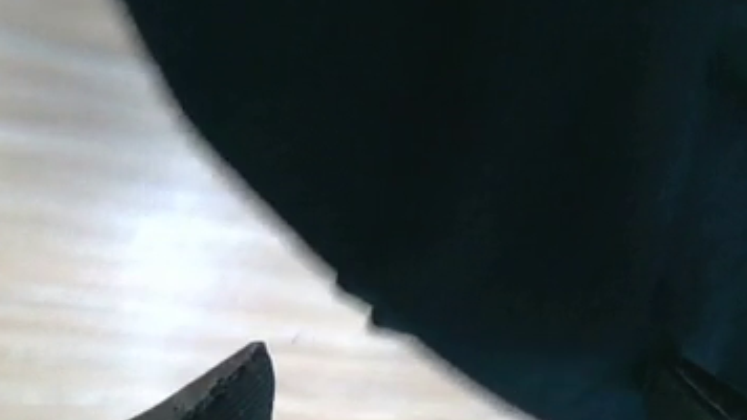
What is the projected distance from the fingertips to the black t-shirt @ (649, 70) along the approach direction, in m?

Roughly 0.022m.

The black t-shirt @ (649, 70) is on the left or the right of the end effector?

Right.

